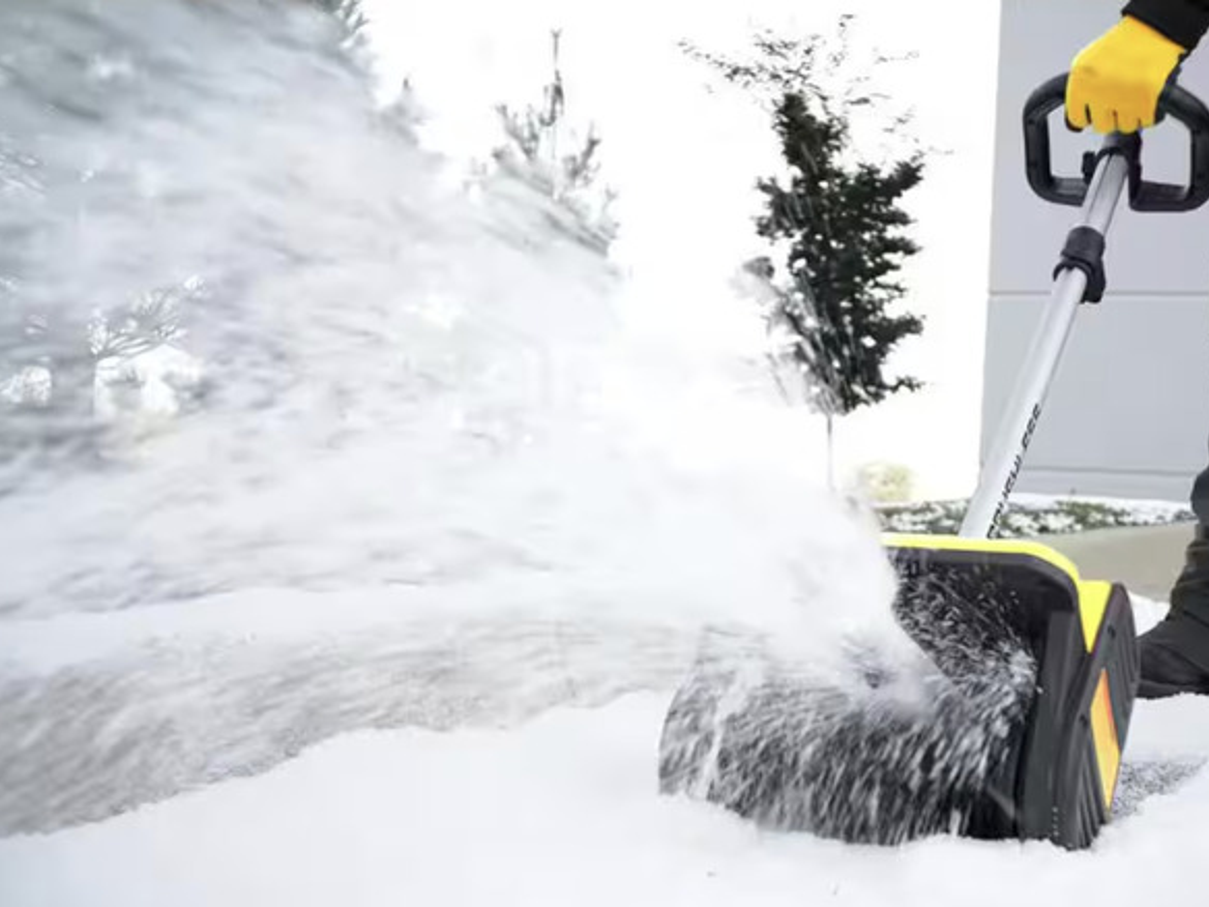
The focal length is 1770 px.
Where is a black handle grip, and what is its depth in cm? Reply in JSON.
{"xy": [1137, 185], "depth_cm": 247.0}
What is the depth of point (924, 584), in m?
1.835
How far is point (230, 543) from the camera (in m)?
2.070
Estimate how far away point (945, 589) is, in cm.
183.7
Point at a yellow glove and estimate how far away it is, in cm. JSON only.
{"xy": [1121, 77], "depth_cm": 228.8}
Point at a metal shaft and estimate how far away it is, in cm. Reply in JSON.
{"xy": [1038, 363], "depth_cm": 223.6}
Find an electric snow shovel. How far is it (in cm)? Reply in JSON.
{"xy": [963, 618], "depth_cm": 184.6}
